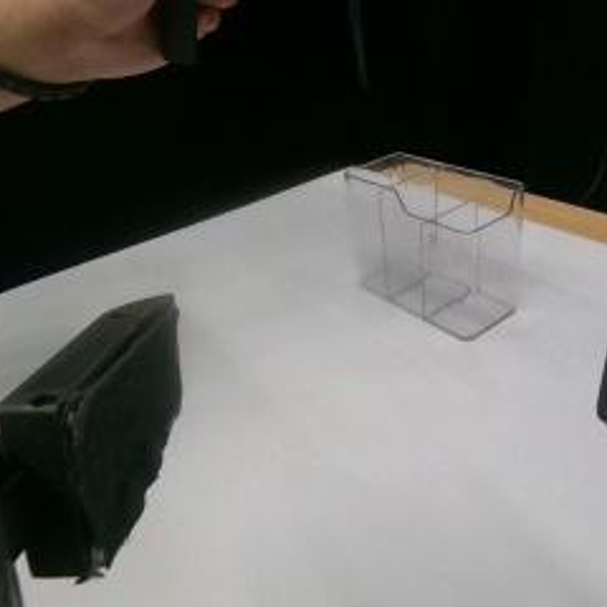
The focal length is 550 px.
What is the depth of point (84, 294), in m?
0.527
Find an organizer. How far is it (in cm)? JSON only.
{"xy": [441, 254], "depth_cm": 37.4}
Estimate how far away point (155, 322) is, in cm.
8.7
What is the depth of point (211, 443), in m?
0.339
